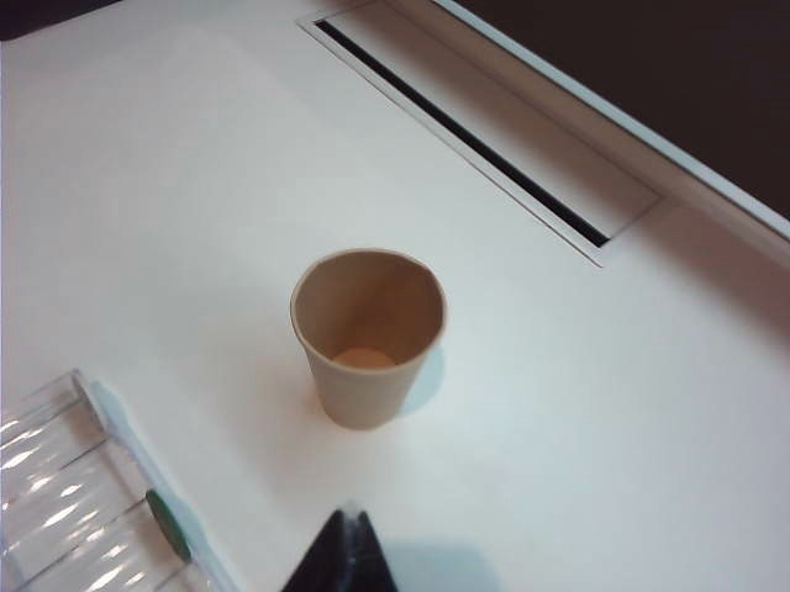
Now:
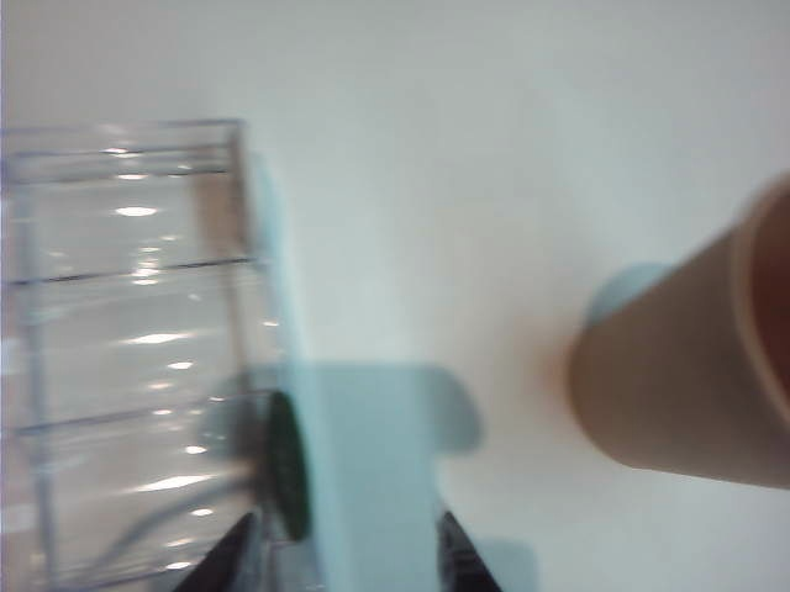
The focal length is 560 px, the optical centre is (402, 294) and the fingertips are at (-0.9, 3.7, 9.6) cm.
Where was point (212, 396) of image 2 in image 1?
[115, 520]
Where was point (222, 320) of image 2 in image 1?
[107, 476]
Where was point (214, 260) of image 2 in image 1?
[90, 448]
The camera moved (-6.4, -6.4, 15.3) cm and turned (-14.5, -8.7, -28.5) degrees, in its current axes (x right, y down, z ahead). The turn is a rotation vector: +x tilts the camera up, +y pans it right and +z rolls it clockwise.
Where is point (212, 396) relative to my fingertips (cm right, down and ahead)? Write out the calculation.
Match in image 1: (115, 520)
Lens distortion: small
Without the rotation = (115, 520) rotated by (14.5, 8.7, 28.5) degrees = (189, 238)
Disparity in y = 238 - 396 = -158 px
Pixels from centre = 238 - 294 = -56 px
Depth = (focal length · move down - pixels from centre · move ahead) / disparity = (560 · (-6.4) - (-56) · 15.3) / (-158) = (-3584 - (-856.8)) / (-158) = -2727.2 / (-158) = 17.3 cm
Right of the camera = (x - centre x) · depth / focal length = (212 - 402) · 17.3 / 560 = -5.9 cm
Down from the camera = (y - centre y) · depth / focal length = (396 - 294) · 17.3 / 560 = 3.2 cm
From the fingertips = (right, down, depth) - fingertips = (-5.9, 3.2, 17.3) - (-0.9, 3.7, 9.6) = (-5.0, -0.5, 7.7) cm
Between the fingers? no
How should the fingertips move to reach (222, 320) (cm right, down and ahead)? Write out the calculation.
Match in image 1: (107, 476)
Lens distortion: small
Without the rotation = (107, 476) rotated by (14.5, 8.7, 28.5) degrees = (197, 199)
Disparity in y = 199 - 320 = -121 px
Pixels from centre = 199 - 294 = -95 px
Depth = (focal length · move down - pixels from centre · move ahead) / disparity = (560 · (-6.4) - (-95) · 15.3) / (-121) = (-3584 - (-1453.5)) / (-121) = -2130.5 / (-121) = 17.6 cm
Right of the camera = (x - centre x) · depth / focal length = (222 - 402) · 17.6 / 560 = -5.7 cm
Down from the camera = (y - centre y) · depth / focal length = (320 - 294) · 17.6 / 560 = 0.8 cm
From the fingertips = (right, down, depth) - fingertips = (-5.7, 0.8, 17.6) - (-0.9, 3.7, 9.6) = (-4.8, -2.9, 8.0) cm
Between the fingers? no
